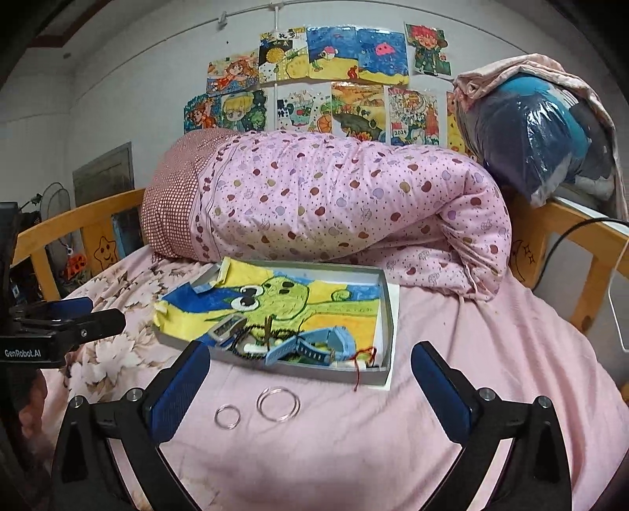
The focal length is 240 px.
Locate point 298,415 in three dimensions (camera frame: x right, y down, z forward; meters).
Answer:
(-0.012, 0.150, 0.226)

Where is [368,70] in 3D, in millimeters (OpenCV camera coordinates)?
(281, -975, 828)

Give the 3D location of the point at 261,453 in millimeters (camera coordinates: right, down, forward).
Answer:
(-47, 172, 182)

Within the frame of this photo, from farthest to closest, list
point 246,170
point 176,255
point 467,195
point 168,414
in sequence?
point 176,255 > point 246,170 > point 467,195 > point 168,414

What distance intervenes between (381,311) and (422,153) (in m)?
0.314

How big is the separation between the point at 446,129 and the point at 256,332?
1.247 metres

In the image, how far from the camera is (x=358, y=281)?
46.3cm

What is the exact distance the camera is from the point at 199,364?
0.309ft

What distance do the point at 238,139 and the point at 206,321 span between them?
0.506 metres

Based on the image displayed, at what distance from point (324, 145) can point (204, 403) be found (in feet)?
1.841

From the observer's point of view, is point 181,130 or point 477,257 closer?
point 477,257

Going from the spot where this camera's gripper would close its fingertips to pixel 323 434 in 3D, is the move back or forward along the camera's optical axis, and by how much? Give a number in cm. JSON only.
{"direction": "forward", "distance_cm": 7.4}

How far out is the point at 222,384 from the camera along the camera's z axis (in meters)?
0.262

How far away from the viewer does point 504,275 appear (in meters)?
0.384

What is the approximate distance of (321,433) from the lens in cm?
20.4

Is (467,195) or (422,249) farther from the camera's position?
(422,249)

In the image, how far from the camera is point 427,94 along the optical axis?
0.842 m

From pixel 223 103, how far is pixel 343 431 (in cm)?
137.8

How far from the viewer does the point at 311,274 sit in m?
0.484

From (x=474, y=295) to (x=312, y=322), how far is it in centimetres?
29.2

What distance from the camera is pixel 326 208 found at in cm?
42.2

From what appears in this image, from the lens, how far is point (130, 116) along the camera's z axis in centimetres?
99.0

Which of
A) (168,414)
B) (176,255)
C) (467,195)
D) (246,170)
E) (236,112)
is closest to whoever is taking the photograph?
(168,414)

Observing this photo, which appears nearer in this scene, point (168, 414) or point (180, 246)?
point (168, 414)

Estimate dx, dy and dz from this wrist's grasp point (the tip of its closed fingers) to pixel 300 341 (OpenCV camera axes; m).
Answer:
(-0.013, 0.042, 0.146)

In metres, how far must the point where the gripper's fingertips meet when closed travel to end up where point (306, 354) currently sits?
0.155

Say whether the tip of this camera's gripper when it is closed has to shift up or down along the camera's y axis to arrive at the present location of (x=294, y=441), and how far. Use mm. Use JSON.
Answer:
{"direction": "down", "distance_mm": 128}
